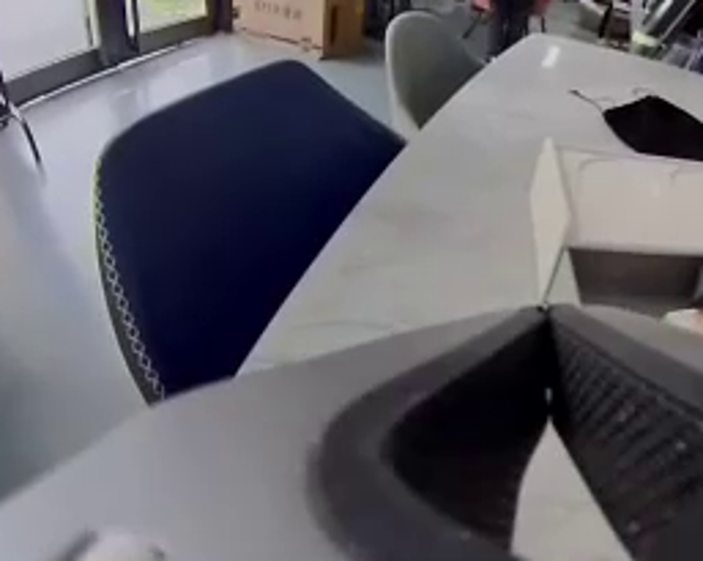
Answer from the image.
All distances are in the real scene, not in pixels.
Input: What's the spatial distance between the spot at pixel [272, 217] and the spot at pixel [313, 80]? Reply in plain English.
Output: Between the spot at pixel [272, 217] and the spot at pixel [313, 80], the distance is 7.4 in.
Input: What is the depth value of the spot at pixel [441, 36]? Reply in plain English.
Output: The distance between the lens and the spot at pixel [441, 36] is 31.1 in.
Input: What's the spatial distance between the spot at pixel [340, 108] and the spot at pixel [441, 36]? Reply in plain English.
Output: A string stretched from the spot at pixel [340, 108] to the spot at pixel [441, 36] would measure 17.7 in.
